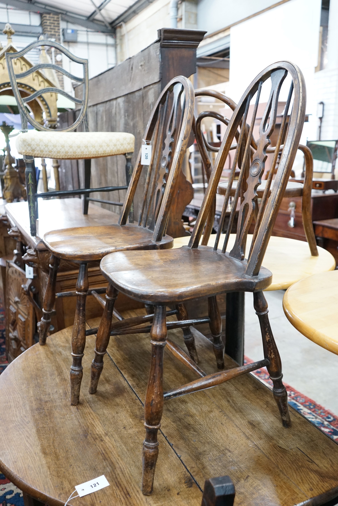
Query: What's the camera's distance to the surface at (21, 403)? Tell me briefly.
Result: 148 centimetres from the camera.
Query: What distance separates the surface at (217, 419) from the camera? Tell me briefly.
Result: 140 centimetres from the camera.
Query: Depth check: is the turned chair leg at pixel (154, 399) in front of the surface at (189, 405) from the camera's point of view? (Y/N)
Result: Y
Query: Tell me the distance from the viewpoint to the surface at (92, 423). Tell me briefly.
Result: The camera is 139 centimetres from the surface at (92, 423).
Query: What's the 3D distance the turned chair leg at pixel (154, 399) to the surface at (21, 403)? Tell me briefly.
Result: About 49 centimetres apart.
